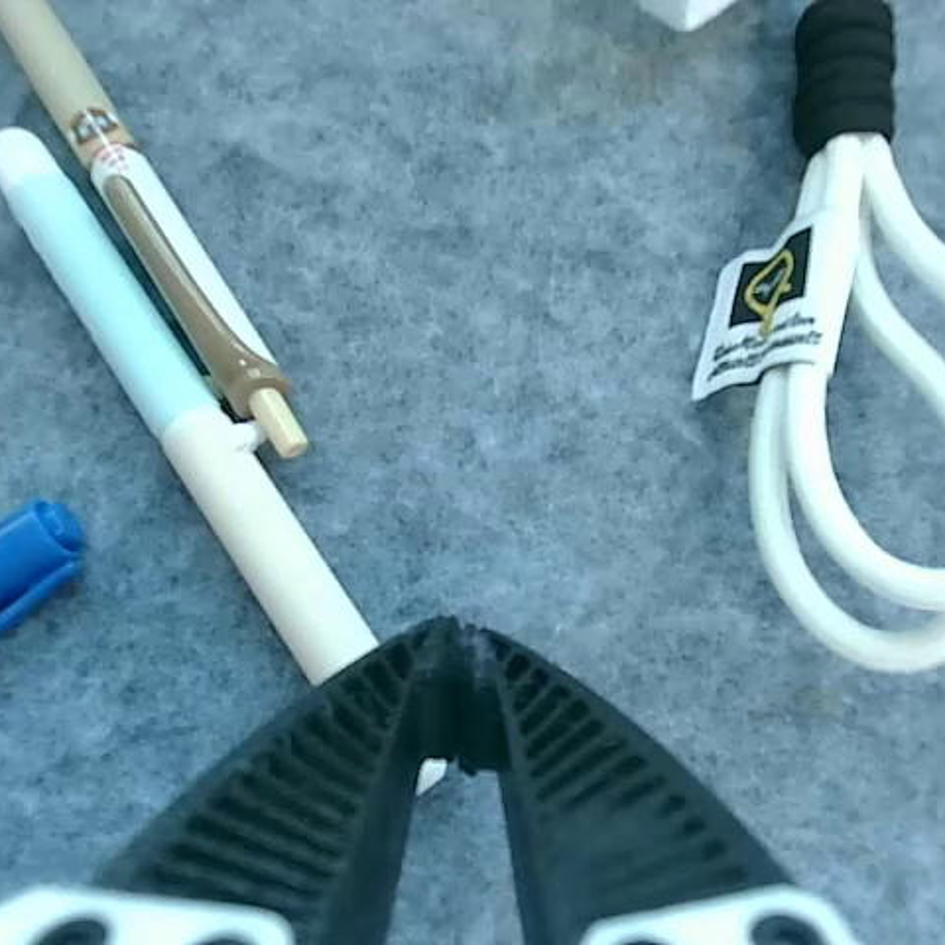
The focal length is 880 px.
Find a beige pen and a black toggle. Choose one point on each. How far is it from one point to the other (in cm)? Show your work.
Beige pen: at (164, 237), depth ≈ 15.0 cm
Black toggle: at (845, 67), depth ≈ 14.8 cm
Difference across the image ≈ 11.7 cm
Depth difference = 15.0 − 14.8 = 0.2 cm
Distance = √(difference across the image² + depth difference²) = √(11.7² + 0.2²) = 11.7 cm
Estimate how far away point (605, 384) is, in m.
0.153
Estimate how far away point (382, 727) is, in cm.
10.4
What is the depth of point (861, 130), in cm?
14.5
